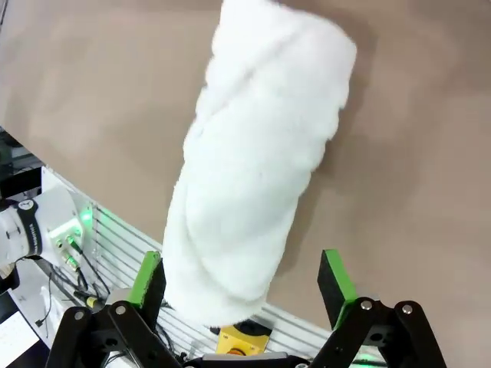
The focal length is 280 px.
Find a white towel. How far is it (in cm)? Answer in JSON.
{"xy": [253, 176], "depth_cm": 13.9}
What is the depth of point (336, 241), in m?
0.203
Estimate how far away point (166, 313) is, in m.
0.533
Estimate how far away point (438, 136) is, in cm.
15.4
